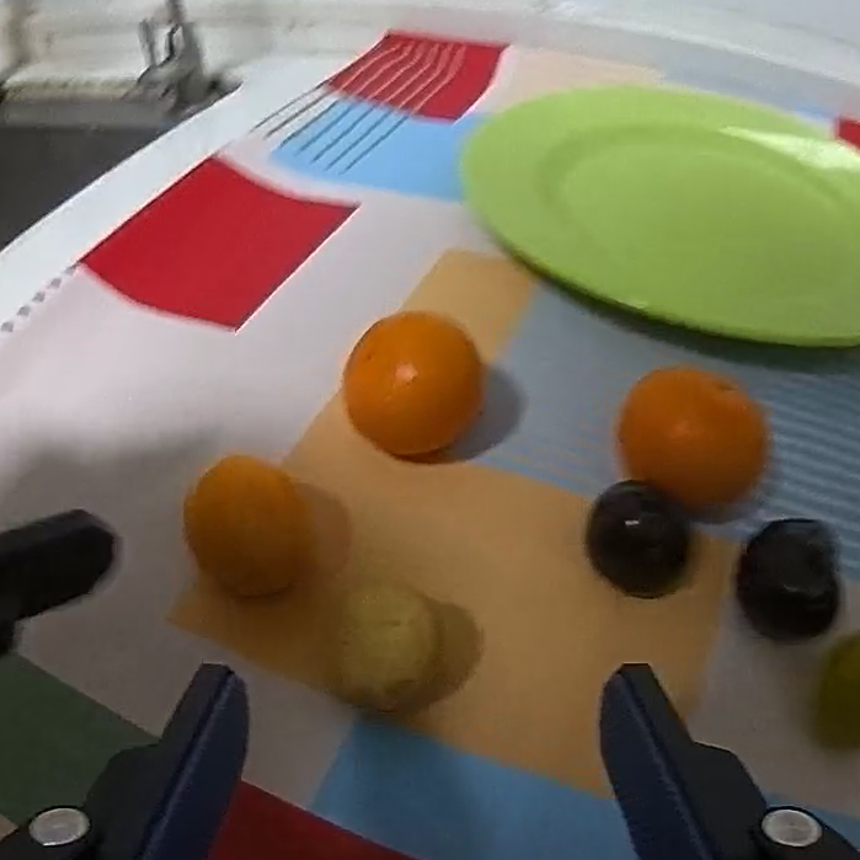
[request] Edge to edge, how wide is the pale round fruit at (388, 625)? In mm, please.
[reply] 23 mm
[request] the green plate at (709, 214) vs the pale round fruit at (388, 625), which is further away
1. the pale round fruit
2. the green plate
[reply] 2
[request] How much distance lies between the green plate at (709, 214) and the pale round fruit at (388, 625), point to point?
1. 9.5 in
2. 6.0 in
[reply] 1
